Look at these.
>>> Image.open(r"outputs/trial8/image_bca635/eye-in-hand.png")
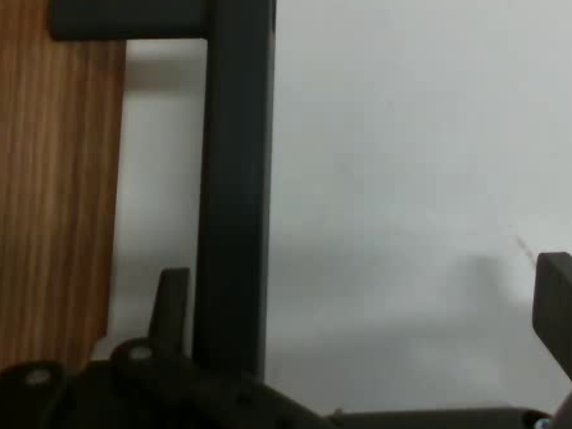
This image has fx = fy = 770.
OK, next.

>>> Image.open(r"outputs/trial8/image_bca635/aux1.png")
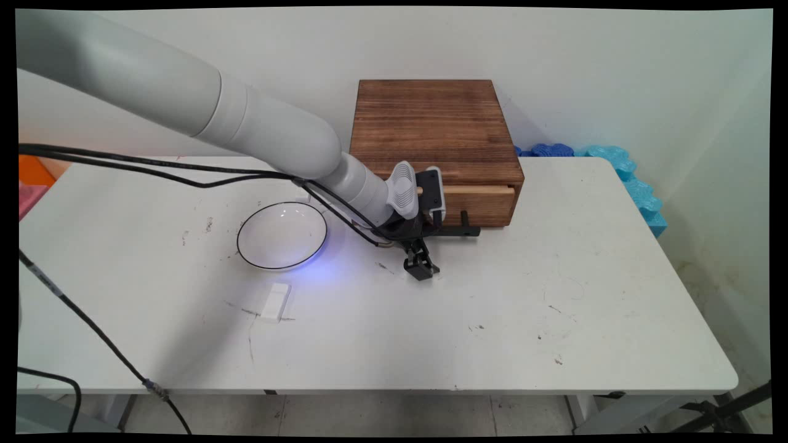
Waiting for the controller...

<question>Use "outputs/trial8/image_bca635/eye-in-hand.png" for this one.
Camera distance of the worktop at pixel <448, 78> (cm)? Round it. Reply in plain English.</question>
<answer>23 cm from the camera.</answer>
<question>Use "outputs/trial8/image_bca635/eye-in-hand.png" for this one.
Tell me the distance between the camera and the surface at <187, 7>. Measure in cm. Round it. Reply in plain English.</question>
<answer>18 cm from the camera.</answer>
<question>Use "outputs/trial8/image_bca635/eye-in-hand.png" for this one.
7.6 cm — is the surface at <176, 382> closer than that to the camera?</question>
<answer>No</answer>
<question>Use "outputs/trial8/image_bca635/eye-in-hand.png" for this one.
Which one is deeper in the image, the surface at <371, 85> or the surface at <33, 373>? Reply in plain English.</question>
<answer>That would be the surface at <371, 85>.</answer>
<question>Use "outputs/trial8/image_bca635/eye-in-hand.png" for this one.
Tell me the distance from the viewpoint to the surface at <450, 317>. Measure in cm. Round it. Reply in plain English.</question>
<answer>Roughly 22 cm.</answer>
